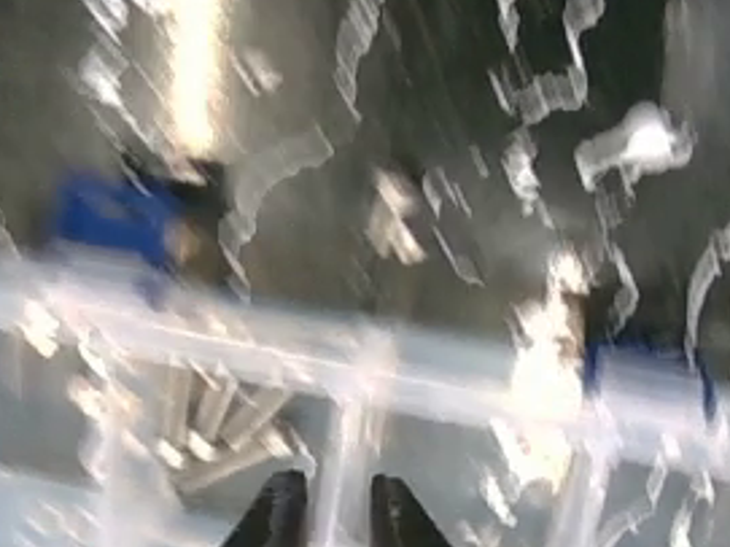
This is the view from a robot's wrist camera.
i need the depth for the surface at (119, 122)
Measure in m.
0.243 meters

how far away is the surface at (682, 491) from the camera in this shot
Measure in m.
0.247 meters

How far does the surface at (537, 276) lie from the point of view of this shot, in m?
0.236 meters

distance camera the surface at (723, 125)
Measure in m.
0.219 meters

